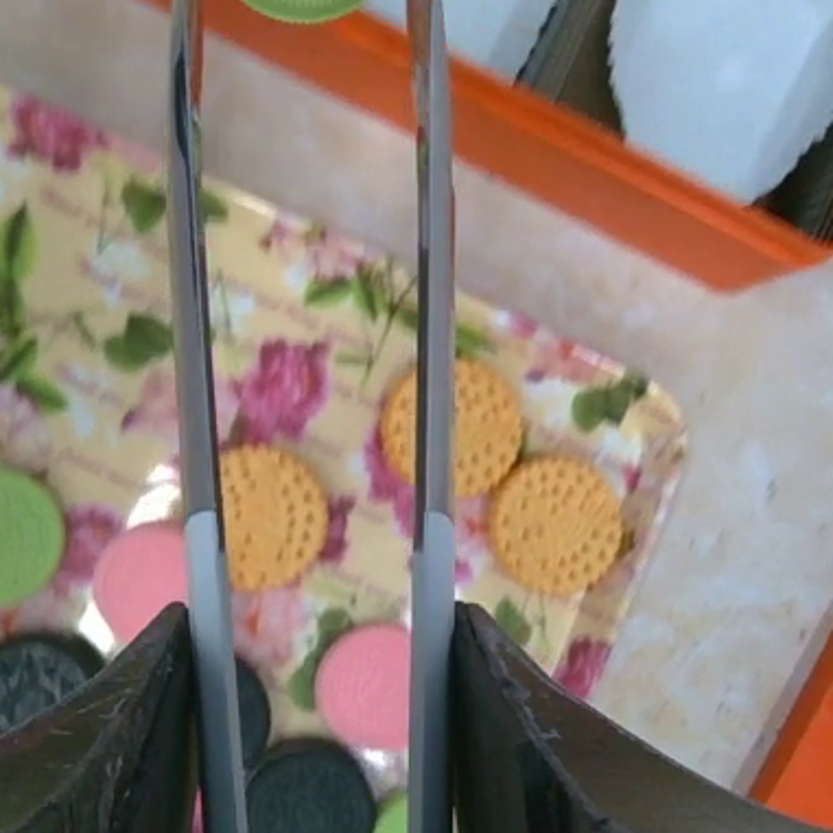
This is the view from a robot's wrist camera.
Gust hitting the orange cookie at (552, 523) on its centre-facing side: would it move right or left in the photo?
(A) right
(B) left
(A) right
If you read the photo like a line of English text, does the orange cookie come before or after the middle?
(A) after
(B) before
(A) after
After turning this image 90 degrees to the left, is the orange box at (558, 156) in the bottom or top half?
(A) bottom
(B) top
(B) top
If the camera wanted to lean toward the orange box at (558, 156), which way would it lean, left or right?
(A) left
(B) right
(B) right
